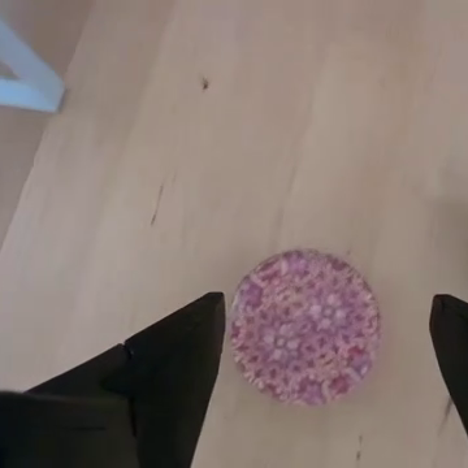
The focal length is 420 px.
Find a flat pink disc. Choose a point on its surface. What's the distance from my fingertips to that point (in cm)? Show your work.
Where the fingertips would meet: pixel (326, 312), depth ≈ 11.0 cm
Flat pink disc: pixel (304, 324), depth ≈ 17.2 cm
Forward = object depth − fingertip depth = 17.2 − 11.0 = 6.2 cm
Right of the fingertips ≈ -0.3 cm
Down from the fingertips ≈ 1.6 cm
Total distance = √(forward² + right² + down²) = √(6.2² + (-0.3)² + 1.6²) = 6.4 cm
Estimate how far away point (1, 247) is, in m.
0.221
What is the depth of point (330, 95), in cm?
23.1
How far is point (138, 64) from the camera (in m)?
0.239
